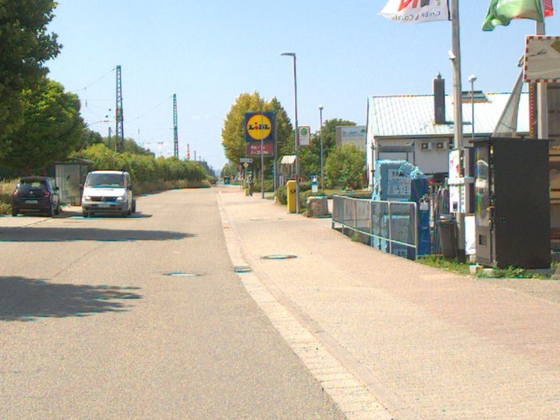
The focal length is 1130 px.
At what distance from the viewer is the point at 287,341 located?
1138 centimetres

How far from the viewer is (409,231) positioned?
72.2 ft

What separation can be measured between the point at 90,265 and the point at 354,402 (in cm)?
1349

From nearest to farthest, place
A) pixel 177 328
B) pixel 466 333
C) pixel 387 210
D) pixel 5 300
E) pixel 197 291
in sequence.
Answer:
pixel 466 333 → pixel 177 328 → pixel 5 300 → pixel 197 291 → pixel 387 210

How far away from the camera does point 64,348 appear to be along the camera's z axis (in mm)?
10634

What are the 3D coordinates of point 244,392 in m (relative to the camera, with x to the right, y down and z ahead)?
(-0.27, 1.30, 8.46)

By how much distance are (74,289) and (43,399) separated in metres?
9.00

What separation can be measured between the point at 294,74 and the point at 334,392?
39.4 m

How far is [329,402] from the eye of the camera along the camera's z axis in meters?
8.24

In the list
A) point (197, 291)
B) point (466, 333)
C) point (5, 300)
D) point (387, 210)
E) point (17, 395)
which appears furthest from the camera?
point (387, 210)

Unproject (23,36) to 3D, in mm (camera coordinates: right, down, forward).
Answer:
(-7420, -4764, 32314)

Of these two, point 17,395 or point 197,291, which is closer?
point 17,395

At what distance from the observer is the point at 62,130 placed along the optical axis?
1938 inches

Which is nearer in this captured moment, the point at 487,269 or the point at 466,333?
the point at 466,333

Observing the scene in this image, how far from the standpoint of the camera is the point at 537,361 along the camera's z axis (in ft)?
31.5

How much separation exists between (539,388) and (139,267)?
534 inches

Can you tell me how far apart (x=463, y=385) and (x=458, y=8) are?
12281 mm

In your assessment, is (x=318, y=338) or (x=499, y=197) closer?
(x=318, y=338)

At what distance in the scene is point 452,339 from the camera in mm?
10847

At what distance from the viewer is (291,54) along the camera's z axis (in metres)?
47.2

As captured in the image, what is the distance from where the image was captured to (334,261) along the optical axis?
21.7m

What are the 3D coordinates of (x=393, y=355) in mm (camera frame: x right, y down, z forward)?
(993, 1217, 10087)

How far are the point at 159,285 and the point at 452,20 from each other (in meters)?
6.90
